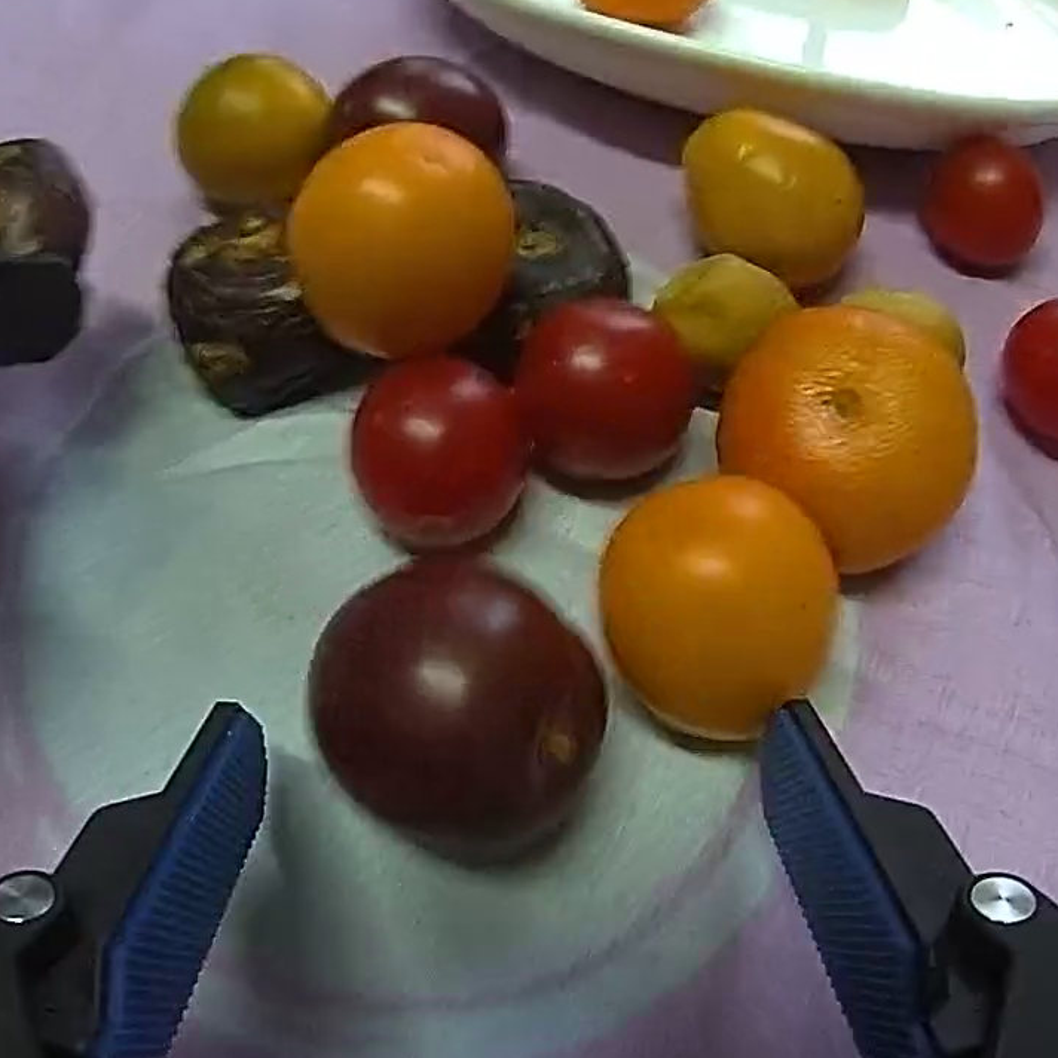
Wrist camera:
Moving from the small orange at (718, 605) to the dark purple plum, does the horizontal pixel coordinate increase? no
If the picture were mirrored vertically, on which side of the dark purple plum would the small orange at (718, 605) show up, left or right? right
